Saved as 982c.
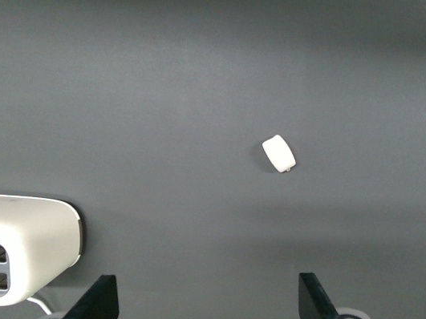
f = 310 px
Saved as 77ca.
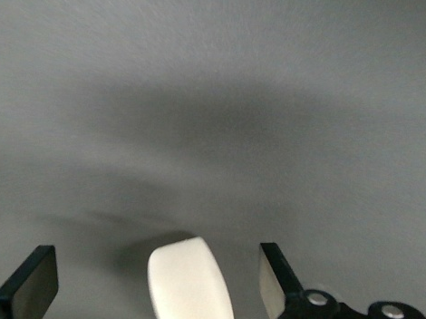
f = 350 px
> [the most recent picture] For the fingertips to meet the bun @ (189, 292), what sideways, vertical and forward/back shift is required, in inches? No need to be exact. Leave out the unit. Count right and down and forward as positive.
1, 1, 1
